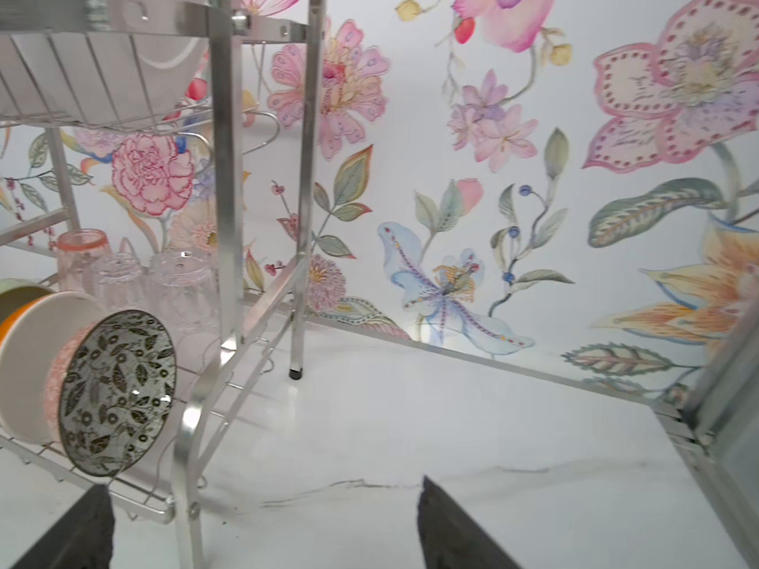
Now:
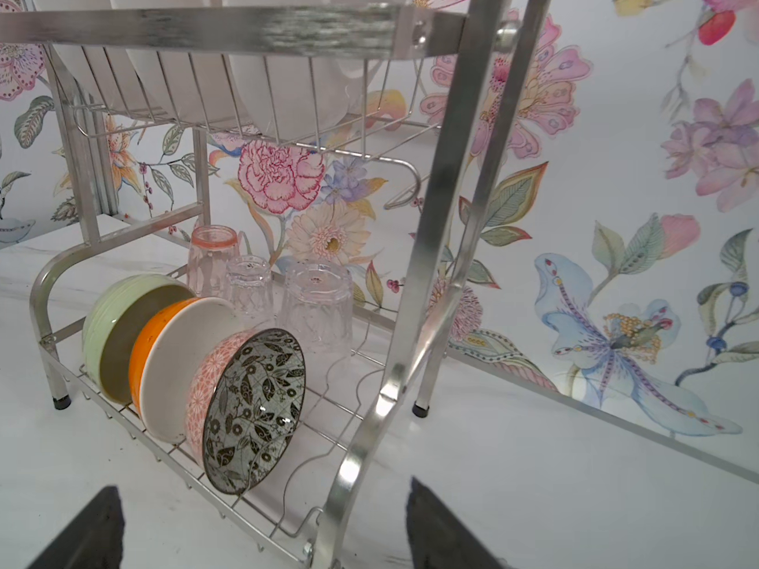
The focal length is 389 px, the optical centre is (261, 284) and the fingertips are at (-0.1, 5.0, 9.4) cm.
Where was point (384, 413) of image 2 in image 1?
[224, 362]
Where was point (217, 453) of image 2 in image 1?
[90, 443]
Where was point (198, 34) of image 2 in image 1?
out of view
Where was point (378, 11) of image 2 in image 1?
out of view
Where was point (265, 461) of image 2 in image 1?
[142, 442]
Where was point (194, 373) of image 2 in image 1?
[49, 365]
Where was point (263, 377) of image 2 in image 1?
[135, 364]
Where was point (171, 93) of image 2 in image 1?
out of view
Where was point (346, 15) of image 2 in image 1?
out of view
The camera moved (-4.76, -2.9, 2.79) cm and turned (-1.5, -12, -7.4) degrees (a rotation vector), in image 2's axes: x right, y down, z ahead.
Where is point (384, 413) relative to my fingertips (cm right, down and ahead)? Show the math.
Same point in image 1: (224, 362)
Lens distortion: small
With the camera's turn undone = (224, 362) rotated by (1.5, 12, 7.4) degrees = (296, 351)
Parallax in x = 296 - 384 = -88 px
Pixels from centre = 296 - 261 = 35 px
Depth = (focal length * move right - pixels from centre * move ahead) / parallax = (389 * (-4.76) - 35 * 2.79) / (-88) = (-1851.64 - 97.65) / (-88) = -1949.29 / (-88) = 22.2 cm
Right of the camera ≈ 7.1 cm
Down from the camera ≈ 6.9 cm
From the fingertips = (right, down, depth) - fingertips = (7.1, 6.9, 22.2) - (-0.1, 5.0, 9.4) = (7.2, 1.9, 12.8) cm
Between the fingers? no
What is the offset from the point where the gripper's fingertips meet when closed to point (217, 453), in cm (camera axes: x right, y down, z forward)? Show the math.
Same point in image 1: (90, 443)
Lens distortion: small
With the camera's turn undone = (90, 443) rotated by (1.5, 12, 7.4) degrees = (165, 404)
Parallax in x = 165 - 217 = -52 px
Pixels from centre = 165 - 261 = -96 px
Depth = (focal length * move right - pixels from centre * move ahead) / parallax = (389 * (-4.76) - (-96) * 2.79) / (-52) = (-1851.64 - (-267.84)) / (-52) = -1583.8 / (-52) = 30.5 cm
Right of the camera ≈ -3.4 cm
Down from the camera ≈ 12.4 cm
From the fingertips = (right, down, depth) - fingertips = (-3.4, 12.4, 30.5) - (-0.1, 5.0, 9.4) = (-3.3, 7.4, 21.1) cm
Between the fingers? no
